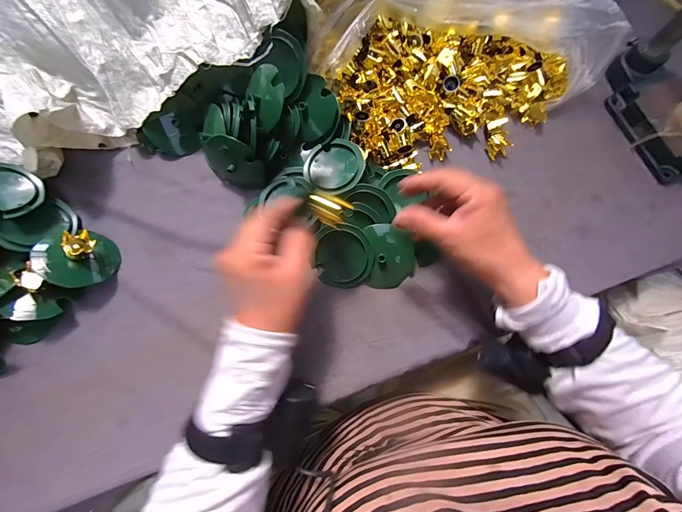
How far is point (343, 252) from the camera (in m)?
0.347
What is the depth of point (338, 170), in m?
0.370
